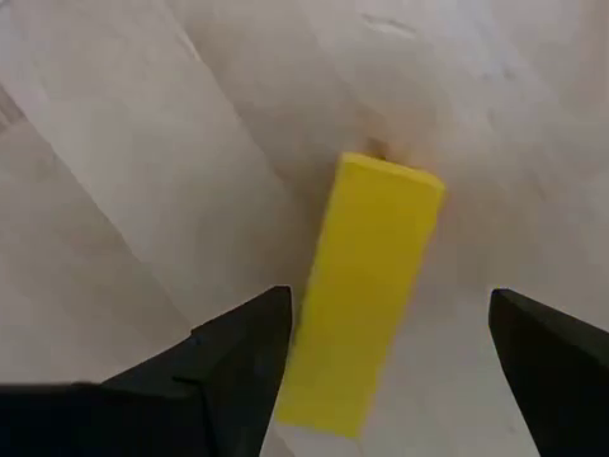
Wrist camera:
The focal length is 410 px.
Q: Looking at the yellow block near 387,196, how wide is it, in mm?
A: 24mm
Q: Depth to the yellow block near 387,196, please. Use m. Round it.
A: 0.09m
